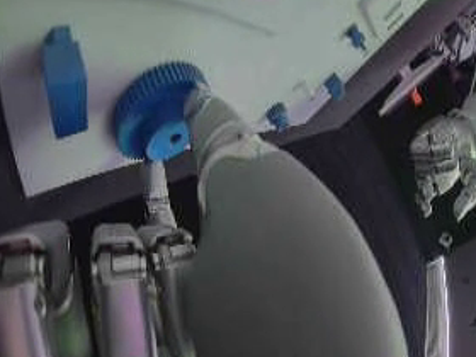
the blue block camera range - 5.5 centimeters
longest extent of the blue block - 3.2 centimeters
